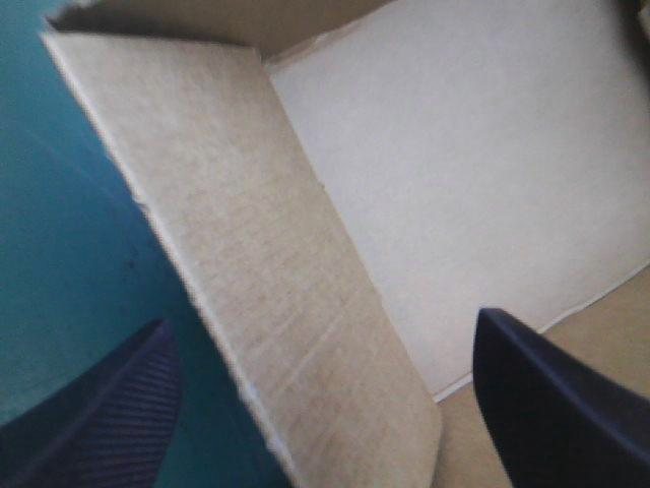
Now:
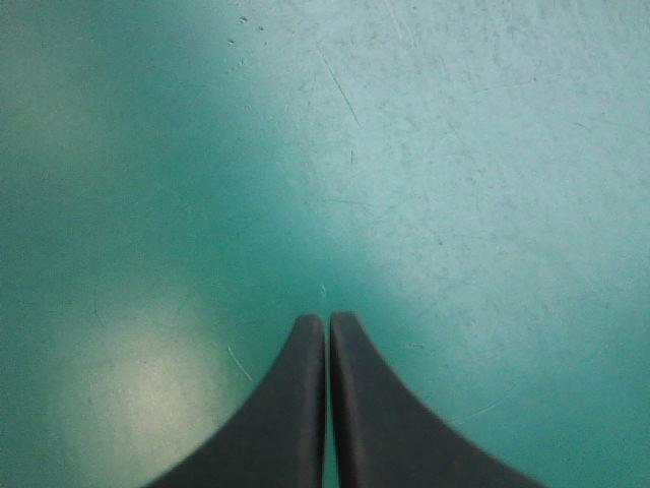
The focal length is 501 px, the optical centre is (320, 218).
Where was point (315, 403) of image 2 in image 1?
on the gripper
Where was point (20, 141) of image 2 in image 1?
out of view
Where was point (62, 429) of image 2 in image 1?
out of view
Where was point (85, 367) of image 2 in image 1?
out of view
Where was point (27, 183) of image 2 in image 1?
out of view
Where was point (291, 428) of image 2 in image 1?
on the gripper
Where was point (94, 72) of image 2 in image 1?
out of view
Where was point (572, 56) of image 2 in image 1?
out of view
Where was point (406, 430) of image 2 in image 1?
on the gripper
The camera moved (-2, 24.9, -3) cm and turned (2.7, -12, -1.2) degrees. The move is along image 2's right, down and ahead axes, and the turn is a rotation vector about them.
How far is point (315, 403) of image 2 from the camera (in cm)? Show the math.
Same point in image 1: it moves with the camera, so can't triangulate
Depth ≈ 8.3 cm
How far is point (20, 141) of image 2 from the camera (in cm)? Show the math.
Same point in image 1: out of view, so can't triangulate
Depth ≈ 25.5 cm
